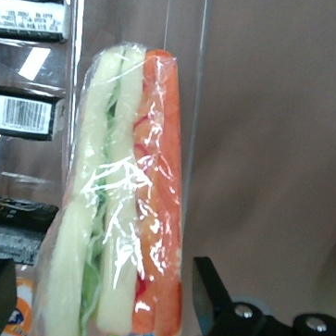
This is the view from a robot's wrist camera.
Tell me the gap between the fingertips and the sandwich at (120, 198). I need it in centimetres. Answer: About 3.4 centimetres from the sandwich at (120, 198).
